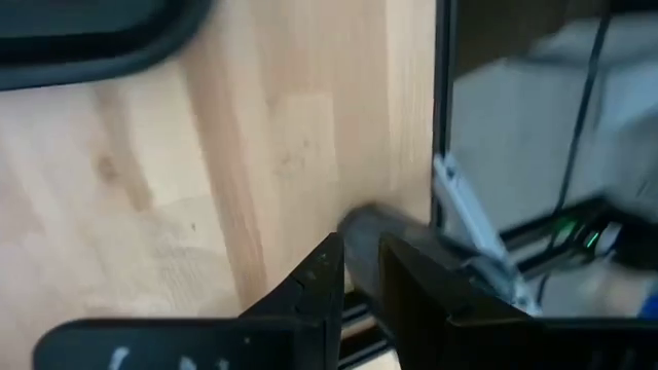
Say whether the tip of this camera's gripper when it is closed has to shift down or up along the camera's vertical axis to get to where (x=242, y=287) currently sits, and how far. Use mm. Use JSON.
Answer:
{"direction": "down", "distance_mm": 59}

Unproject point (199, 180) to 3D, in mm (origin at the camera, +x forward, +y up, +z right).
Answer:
(219, 5, -87)

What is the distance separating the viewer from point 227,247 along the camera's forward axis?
245 millimetres

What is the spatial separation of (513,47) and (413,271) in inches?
11.80

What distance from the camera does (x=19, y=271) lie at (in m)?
0.19

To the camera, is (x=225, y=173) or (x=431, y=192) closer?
(x=225, y=173)

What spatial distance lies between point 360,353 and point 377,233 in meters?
0.15

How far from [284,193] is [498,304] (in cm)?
20.1

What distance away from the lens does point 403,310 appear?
77mm

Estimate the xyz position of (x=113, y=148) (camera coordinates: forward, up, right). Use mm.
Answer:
(191, 23, -126)

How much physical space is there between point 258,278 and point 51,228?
137 mm

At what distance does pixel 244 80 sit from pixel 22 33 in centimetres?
10.4

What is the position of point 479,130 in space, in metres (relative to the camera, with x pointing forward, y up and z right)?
(0.311, 0.055, 0.139)

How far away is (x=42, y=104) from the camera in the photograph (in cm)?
17.1

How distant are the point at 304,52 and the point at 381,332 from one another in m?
0.27

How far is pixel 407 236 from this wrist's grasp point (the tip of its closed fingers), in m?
0.13

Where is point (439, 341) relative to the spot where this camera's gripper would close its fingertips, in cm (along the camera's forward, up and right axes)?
(-5.1, -0.8, 0.9)

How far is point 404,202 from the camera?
305mm

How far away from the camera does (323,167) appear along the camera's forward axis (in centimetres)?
25.6

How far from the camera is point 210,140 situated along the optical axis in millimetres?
213

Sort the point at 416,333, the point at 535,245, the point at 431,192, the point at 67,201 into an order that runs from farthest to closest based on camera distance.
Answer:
the point at 535,245 > the point at 431,192 > the point at 67,201 > the point at 416,333

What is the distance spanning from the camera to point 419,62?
0.26m

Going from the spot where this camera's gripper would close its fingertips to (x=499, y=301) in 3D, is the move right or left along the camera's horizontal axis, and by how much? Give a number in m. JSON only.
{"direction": "right", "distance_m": 0.020}

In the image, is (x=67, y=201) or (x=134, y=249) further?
(x=134, y=249)

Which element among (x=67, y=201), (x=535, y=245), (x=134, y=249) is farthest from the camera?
(x=535, y=245)

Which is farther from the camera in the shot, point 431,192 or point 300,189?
point 431,192

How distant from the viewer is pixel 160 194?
8.34 inches
